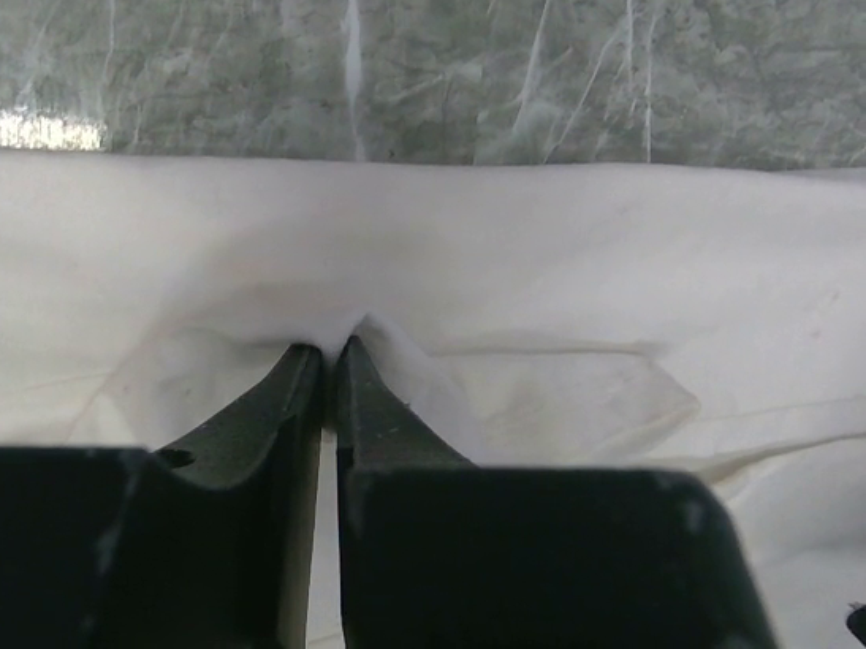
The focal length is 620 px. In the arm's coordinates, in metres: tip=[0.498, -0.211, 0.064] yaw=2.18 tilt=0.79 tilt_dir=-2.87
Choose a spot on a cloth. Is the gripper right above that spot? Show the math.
Cloth: pixel (565, 315)
Going straight down, the gripper lands at: (291, 309)
Gap right in the image ≈ 0.100 m
Gap up in the image ≈ -0.007 m
Image right, in the arm's axes = (cos(yaw), sin(yaw)) = (cos(2.18), sin(2.18)) = (-0.572, 0.820)
Image up, in the arm's axes = (-sin(yaw), cos(yaw)) = (-0.820, -0.572)
Move = gap right × image right + gap up × image up = 0.100 × (-0.572, 0.820) + (-0.007) × (-0.820, -0.572) = (-0.051, 0.086) m
New position = tip + move = (0.498, -0.211) + (-0.051, 0.086) = (0.447, -0.125) m
Distance to move = √((-0.051)² + 0.086²) = 0.100 m
Lined up (within 0.02 m)? 0.100 ≥ 0.02, so no
